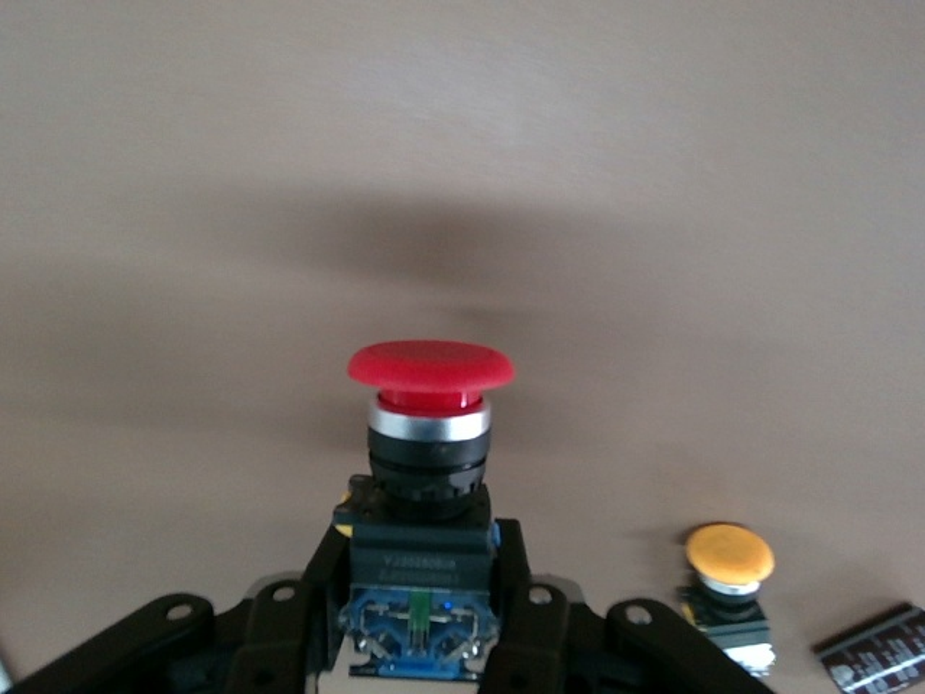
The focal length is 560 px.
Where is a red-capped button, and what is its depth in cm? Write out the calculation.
Position in the image: (422, 376)
Opposite edges: (353, 378), (512, 378)
Size in the image = 512 − 353 = 159 px
Actual size ≈ 3.8 cm
Distance from the camera = focal length × actual size / size in the image = 560 × 3.8 / 159 = 13.4 cm
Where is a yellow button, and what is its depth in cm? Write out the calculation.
Position in the image: (730, 555)
Opposite edges: (687, 554), (772, 554)
Size in the image = 772 − 687 = 85 px
Actual size ≈ 4.0 cm
Distance from the camera = focal length × actual size / size in the image = 560 × 4.0 / 85 = 26.4 cm
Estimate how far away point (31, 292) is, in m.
0.254
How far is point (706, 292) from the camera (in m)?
0.255
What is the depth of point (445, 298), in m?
0.255
